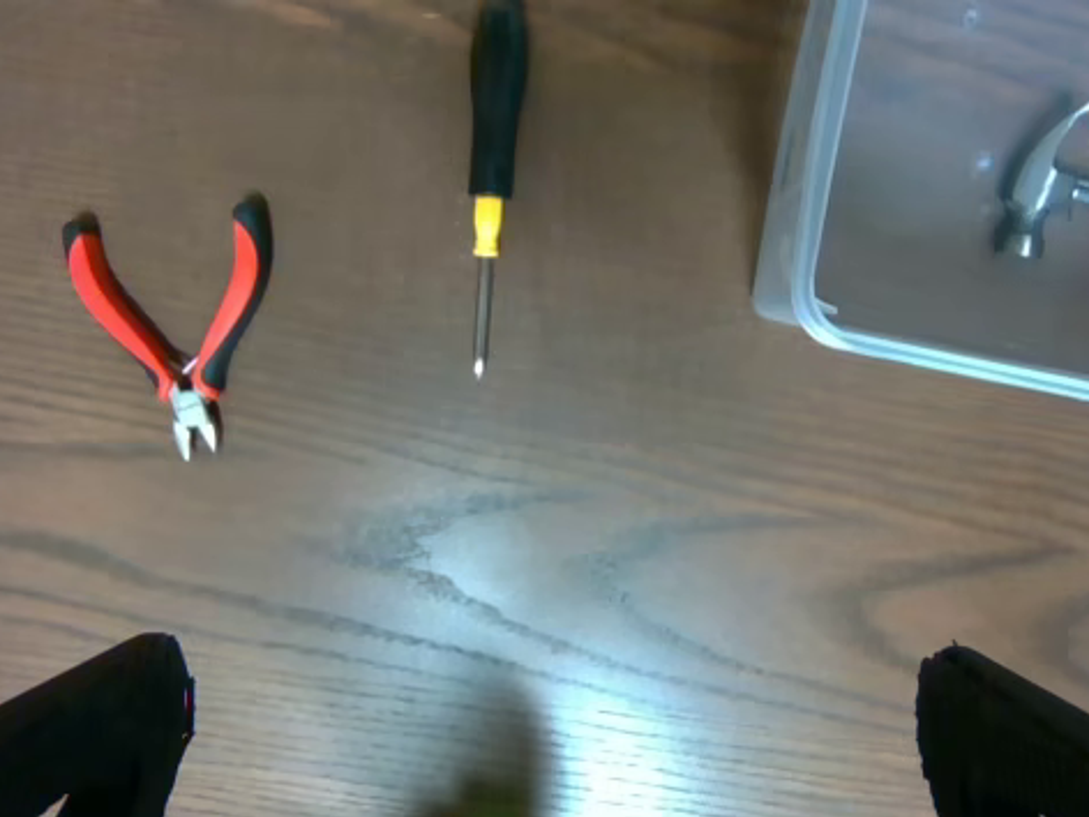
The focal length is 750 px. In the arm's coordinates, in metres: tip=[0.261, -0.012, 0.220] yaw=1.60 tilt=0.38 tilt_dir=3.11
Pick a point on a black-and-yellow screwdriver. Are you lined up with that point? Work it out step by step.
Black-and-yellow screwdriver: at (501, 45)
Where the gripper would land: (542, 450)
Gap right in the image ≈ -0.018 m
Gap up in the image ≈ 0.168 m
Image right, in the arm's axes = (cos(yaw), sin(yaw)) = (cos(1.60), sin(1.60)) = (-0.029, 1.000)
Image up, in the arm's axes = (-sin(yaw), cos(yaw)) = (-1.000, -0.029)
Move = gap right × image right + gap up × image up = -0.018 × (-0.029, 1.000) + 0.168 × (-1.000, -0.029) = (-0.167, -0.023) m
Target = tip + move = (0.261, -0.012) + (-0.167, -0.023) = (0.094, -0.035) m
Length of the move = √((-0.167)² + (-0.023)²) = 0.169 m
Lined up (within 0.02 m)? 0.169 ≥ 0.02, so no
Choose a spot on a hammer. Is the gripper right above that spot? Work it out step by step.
Hammer: at (1030, 197)
Where the gripper would land: (542, 450)
Gap right in the image ≈ 0.206 m
Gap up in the image ≈ 0.110 m
Image right, in the arm's axes = (cos(yaw), sin(yaw)) = (cos(1.60), sin(1.60)) = (-0.029, 1.000)
Image up, in the arm's axes = (-sin(yaw), cos(yaw)) = (-1.000, -0.029)
Move = gap right × image right + gap up × image up = 0.206 × (-0.029, 1.000) + 0.110 × (-1.000, -0.029) = (-0.116, 0.203) m
Target = tip + move = (0.261, -0.012) + (-0.116, 0.203) = (0.145, 0.191) m
Length of the move = √((-0.116)² + 0.203²) = 0.234 m
Lined up (within 0.02 m)? 0.234 ≥ 0.02, so no
